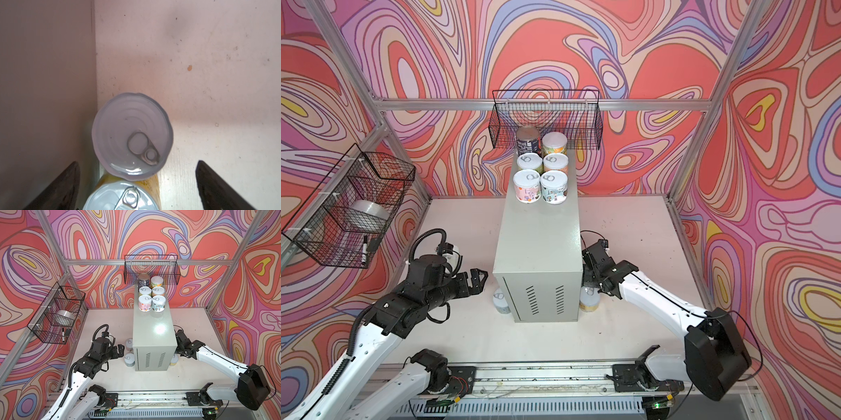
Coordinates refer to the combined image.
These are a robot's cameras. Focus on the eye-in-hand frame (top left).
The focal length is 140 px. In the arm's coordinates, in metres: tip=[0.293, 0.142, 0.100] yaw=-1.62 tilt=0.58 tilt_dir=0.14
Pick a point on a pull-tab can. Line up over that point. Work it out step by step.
Pull-tab can: pixel (132, 136)
Going straight down, the gripper lands at: (138, 153)
Offset right in the image ≈ -0.006 m
Offset up in the image ≈ 0.015 m
Image right, in the arm's axes = (cos(yaw), sin(yaw)) = (cos(-1.62), sin(-1.62)) = (-0.049, -0.999)
Image up, in the arm's axes = (-sin(yaw), cos(yaw)) = (0.999, -0.049)
Move = offset right × image right + offset up × image up = -0.006 × (-0.049, -0.999) + 0.015 × (0.999, -0.049) = (0.015, 0.005) m
Target = tip + move = (0.293, 0.142) + (0.015, 0.005) = (0.308, 0.147) m
Length of the move = √(0.015² + 0.005²) = 0.016 m
Lined up already (within 0.02 m)? 0.016 < 0.02, so yes
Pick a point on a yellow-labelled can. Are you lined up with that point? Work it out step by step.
Yellow-labelled can: pixel (123, 199)
Going straight down, the gripper lands at: (138, 153)
Offset right in the image ≈ -0.013 m
Offset up in the image ≈ -0.038 m
Image right, in the arm's axes = (cos(yaw), sin(yaw)) = (cos(-1.62), sin(-1.62)) = (-0.049, -0.999)
Image up, in the arm's axes = (-sin(yaw), cos(yaw)) = (0.999, -0.049)
Move = offset right × image right + offset up × image up = -0.013 × (-0.049, -0.999) + (-0.038) × (0.999, -0.049) = (-0.037, 0.015) m
Target = tip + move = (0.293, 0.142) + (-0.037, 0.015) = (0.256, 0.157) m
Length of the move = √((-0.037)² + 0.015²) = 0.040 m
Lined up (within 0.02 m)? 0.040 ≥ 0.02, so no
